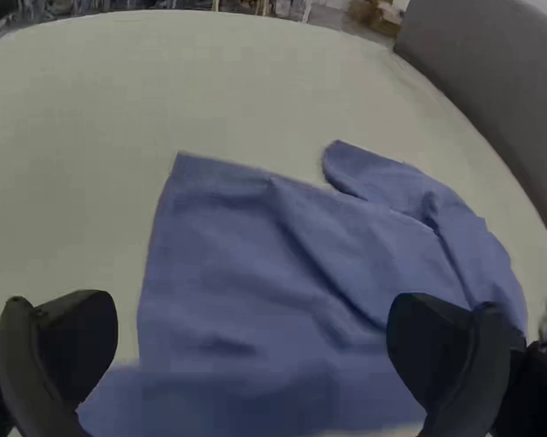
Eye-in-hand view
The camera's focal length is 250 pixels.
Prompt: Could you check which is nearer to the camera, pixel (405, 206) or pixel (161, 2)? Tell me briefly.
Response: Looks like pixel (405, 206).

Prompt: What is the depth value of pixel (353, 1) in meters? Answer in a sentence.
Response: It's about 3.975 m away.

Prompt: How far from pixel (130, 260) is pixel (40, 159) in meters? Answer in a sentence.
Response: I'd say 0.239 m.

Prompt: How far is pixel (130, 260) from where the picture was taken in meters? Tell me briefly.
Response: Roughly 0.230 m from the viewpoint.

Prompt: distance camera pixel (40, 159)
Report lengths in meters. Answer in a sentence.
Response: It's about 0.260 m away.

